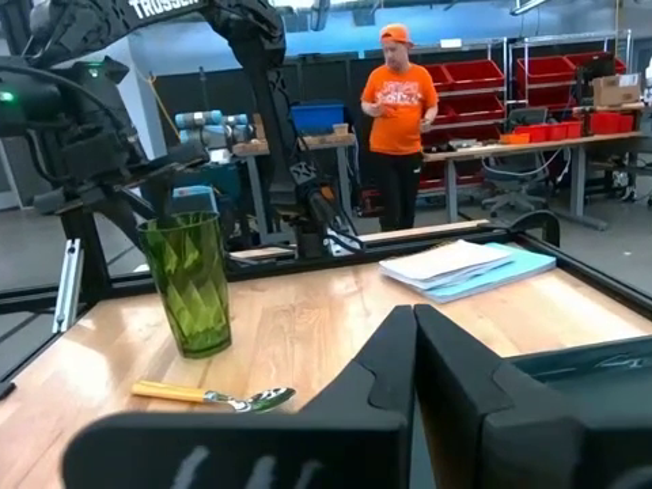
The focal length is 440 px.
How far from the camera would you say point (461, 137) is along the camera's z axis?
3.624 meters

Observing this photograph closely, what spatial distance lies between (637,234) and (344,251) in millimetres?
2982

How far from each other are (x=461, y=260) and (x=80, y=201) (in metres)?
0.498

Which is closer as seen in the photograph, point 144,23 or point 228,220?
point 144,23

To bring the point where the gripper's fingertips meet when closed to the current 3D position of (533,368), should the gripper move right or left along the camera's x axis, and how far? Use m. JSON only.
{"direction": "right", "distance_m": 0.166}

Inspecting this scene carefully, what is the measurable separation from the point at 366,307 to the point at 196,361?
21.9 cm

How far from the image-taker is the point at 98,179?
483mm

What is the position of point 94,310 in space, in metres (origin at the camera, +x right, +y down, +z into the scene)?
(-0.357, 0.103, 0.716)

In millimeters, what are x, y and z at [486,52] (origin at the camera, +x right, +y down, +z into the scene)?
(1517, -1810, 3998)

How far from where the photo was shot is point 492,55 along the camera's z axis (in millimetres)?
4012

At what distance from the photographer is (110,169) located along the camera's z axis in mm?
467

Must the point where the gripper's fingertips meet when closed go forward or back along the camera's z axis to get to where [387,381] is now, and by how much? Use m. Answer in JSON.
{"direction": "back", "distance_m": 0.041}

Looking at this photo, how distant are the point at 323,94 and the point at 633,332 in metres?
3.789

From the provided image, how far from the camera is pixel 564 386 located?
36.5 cm

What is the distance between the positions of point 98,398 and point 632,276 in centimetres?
262.6

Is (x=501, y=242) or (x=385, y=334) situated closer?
(x=385, y=334)

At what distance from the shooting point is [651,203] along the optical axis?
3.395m

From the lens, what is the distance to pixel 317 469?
0.036 meters

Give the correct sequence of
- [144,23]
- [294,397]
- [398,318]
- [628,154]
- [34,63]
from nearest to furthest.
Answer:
1. [398,318]
2. [294,397]
3. [34,63]
4. [144,23]
5. [628,154]

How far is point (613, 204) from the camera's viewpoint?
3.600 metres

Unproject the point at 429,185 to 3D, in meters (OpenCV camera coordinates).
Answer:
(0.867, -0.489, 3.586)

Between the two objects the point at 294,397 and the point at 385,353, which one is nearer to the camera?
the point at 385,353

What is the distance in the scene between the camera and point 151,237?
1.602ft

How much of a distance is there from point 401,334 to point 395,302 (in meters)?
0.513

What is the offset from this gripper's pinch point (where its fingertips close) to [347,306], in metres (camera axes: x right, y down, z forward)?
(0.009, 0.066, 0.493)

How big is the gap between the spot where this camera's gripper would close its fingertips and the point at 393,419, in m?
0.074

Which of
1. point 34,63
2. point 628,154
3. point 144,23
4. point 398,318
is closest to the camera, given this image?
point 398,318
